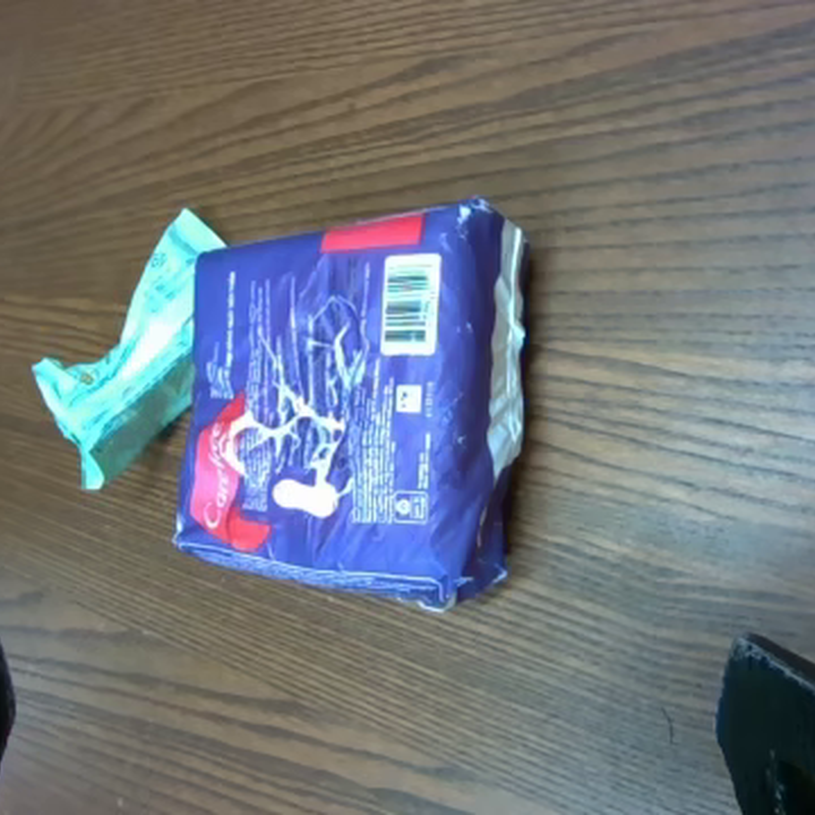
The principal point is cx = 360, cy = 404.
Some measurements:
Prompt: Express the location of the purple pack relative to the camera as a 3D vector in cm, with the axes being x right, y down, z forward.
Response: (-0.2, 1.3, 24.3)

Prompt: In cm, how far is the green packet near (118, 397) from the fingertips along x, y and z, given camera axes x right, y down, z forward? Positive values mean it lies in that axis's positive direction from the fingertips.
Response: (-11.1, -3.8, 24.4)

